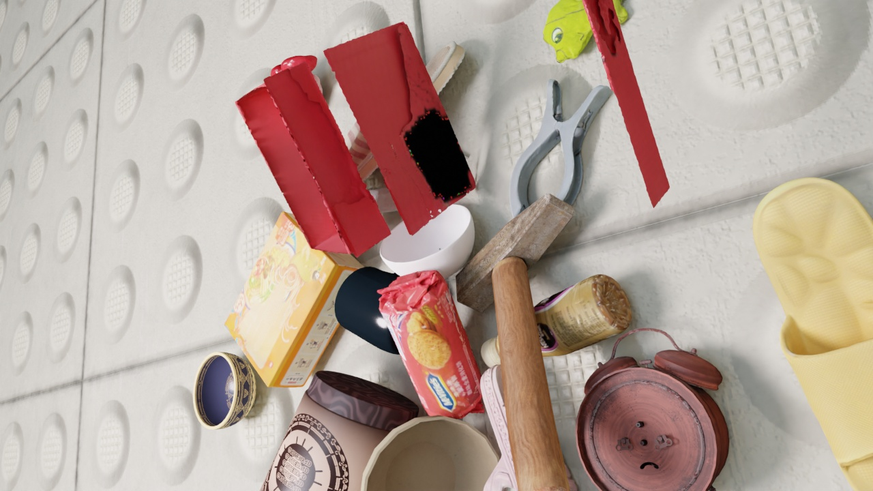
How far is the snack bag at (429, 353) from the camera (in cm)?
67.6
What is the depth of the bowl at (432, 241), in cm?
72.7
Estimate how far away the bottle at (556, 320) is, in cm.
63.1
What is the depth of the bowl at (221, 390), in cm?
94.8
